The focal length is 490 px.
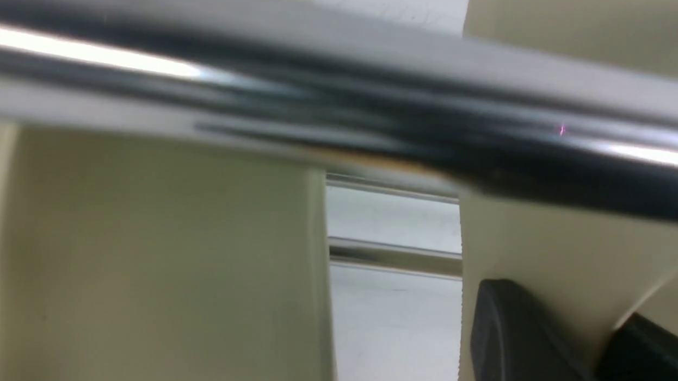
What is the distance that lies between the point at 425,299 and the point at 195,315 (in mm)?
126

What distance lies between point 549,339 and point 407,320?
6.47 inches

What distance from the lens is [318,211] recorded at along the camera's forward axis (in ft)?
0.63

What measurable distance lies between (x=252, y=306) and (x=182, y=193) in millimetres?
50

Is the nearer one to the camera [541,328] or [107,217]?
[541,328]

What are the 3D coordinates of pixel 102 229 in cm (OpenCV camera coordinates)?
(-8.6, 1.4, 18.0)

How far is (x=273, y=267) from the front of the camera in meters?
0.18

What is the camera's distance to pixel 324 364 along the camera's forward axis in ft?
0.60

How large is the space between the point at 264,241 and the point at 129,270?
4.9 cm

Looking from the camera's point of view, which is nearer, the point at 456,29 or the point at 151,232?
the point at 151,232

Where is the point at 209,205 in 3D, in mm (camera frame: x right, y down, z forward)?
(-49, 6, 185)

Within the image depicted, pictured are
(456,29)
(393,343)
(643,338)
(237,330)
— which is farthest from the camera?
(456,29)

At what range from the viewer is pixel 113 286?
0.580ft

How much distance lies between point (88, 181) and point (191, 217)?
1.52 inches

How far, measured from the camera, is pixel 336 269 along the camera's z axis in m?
0.26

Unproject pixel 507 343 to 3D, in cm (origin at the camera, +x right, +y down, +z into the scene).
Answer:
(3.1, 2.8, 9.0)

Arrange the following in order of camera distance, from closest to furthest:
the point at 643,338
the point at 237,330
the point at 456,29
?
the point at 643,338
the point at 237,330
the point at 456,29

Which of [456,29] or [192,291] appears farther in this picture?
[456,29]

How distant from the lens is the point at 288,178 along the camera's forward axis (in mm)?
191

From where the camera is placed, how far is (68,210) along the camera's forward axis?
0.587ft

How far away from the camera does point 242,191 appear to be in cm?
18.7

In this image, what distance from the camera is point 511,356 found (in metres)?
0.09
